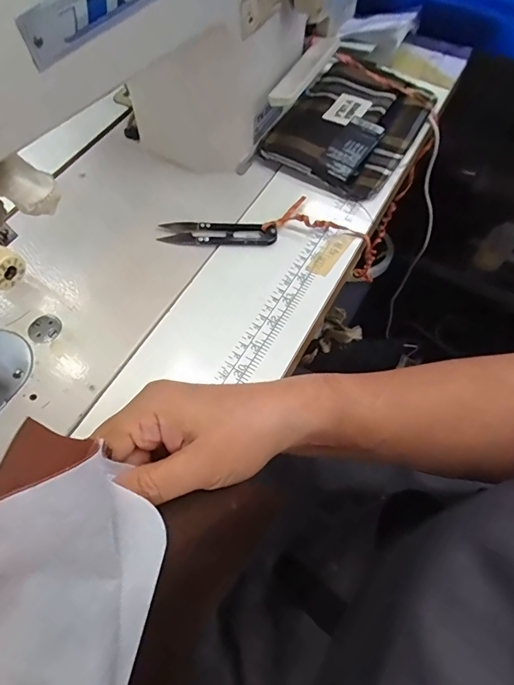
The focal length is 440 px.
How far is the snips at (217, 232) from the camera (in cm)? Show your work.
Edge pixels: (159, 229), (277, 232)
Actual size ≈ 10.3 cm
Size in the image = √((277 − 159)² + (232 − 229)²) = 118 px
Distance = focal length × actual size ÷ size in the image = 440 × 10.3 ÷ 118 = 38.4 cm
